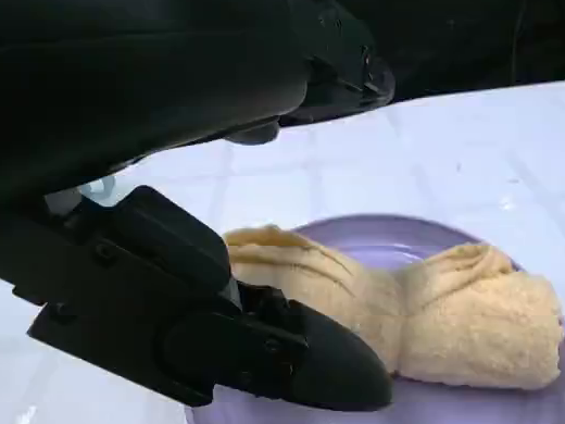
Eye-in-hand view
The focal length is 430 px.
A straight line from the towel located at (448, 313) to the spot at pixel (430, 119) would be 31 centimeters long.
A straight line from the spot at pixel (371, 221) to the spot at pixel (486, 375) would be 13 centimeters long.
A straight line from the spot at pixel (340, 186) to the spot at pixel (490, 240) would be 13 centimeters long.
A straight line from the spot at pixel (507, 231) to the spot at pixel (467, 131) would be 15 centimeters long.
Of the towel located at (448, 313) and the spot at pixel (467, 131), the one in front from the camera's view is the towel located at (448, 313).
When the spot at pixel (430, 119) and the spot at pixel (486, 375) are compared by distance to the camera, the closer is the spot at pixel (486, 375).
